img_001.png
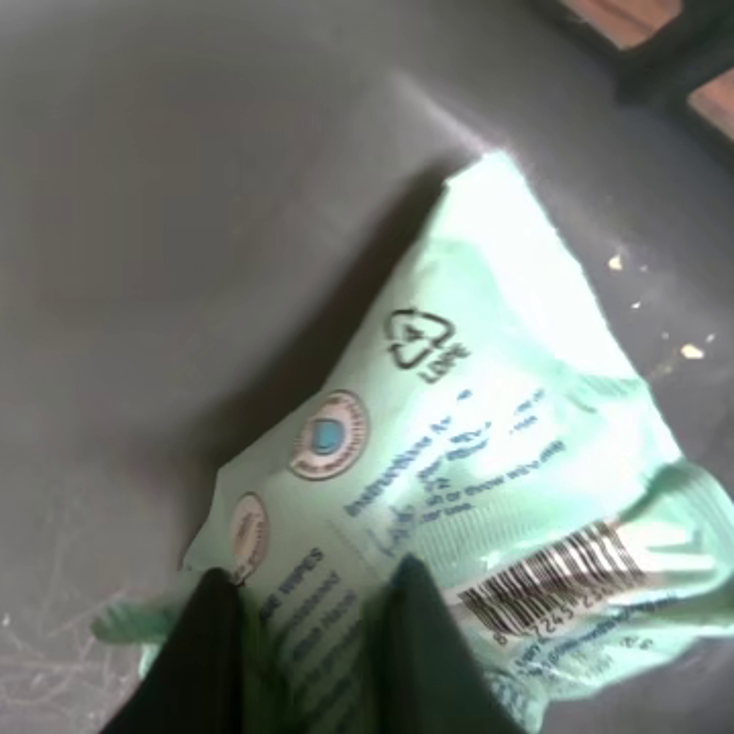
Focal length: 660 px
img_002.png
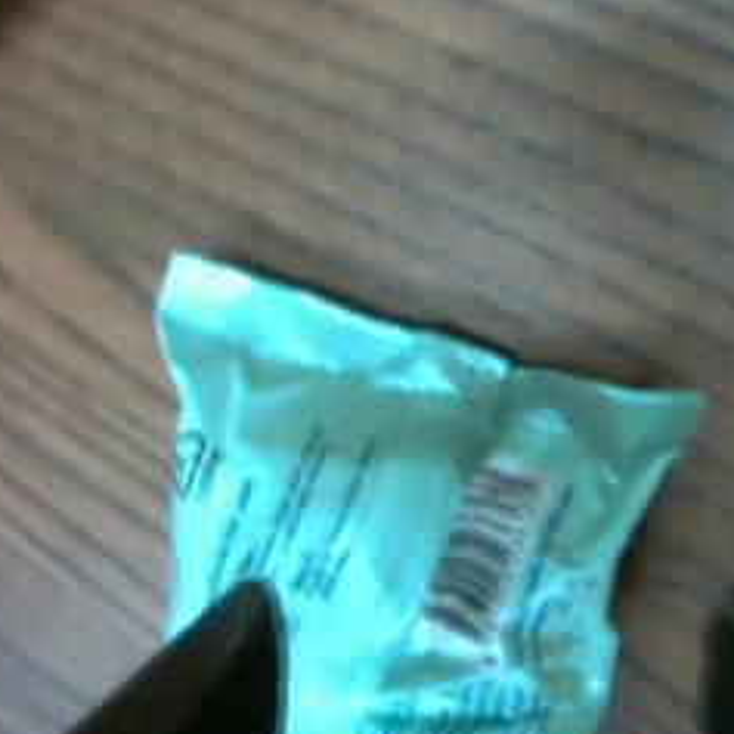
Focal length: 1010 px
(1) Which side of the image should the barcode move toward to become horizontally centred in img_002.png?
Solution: left
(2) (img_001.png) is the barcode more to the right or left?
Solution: right
